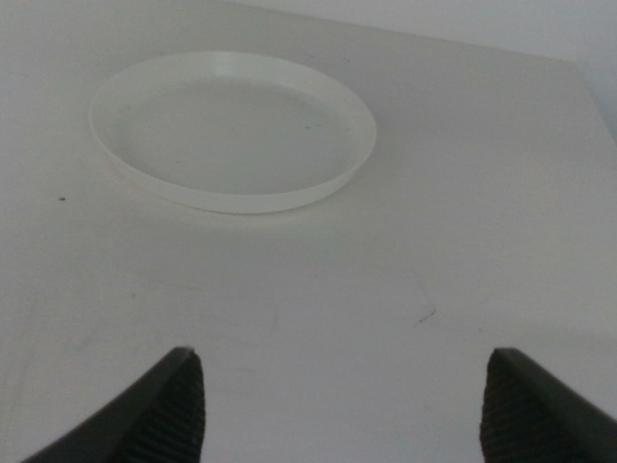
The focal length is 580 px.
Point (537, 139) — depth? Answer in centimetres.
46 centimetres
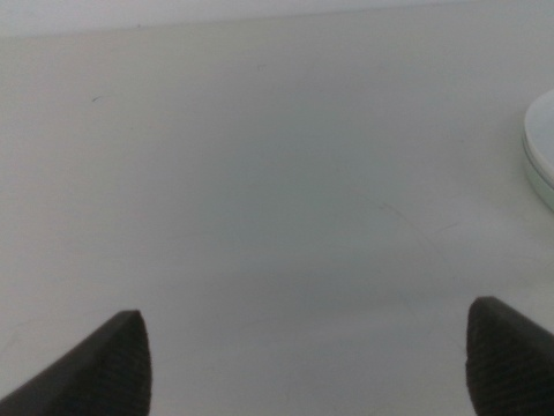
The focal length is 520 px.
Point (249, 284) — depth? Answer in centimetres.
31 centimetres
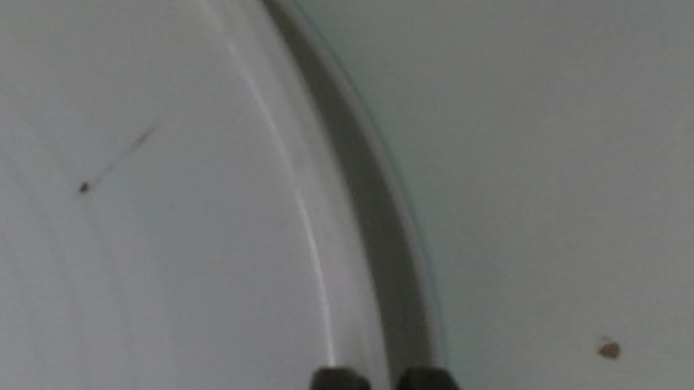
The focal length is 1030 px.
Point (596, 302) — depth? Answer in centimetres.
16 centimetres
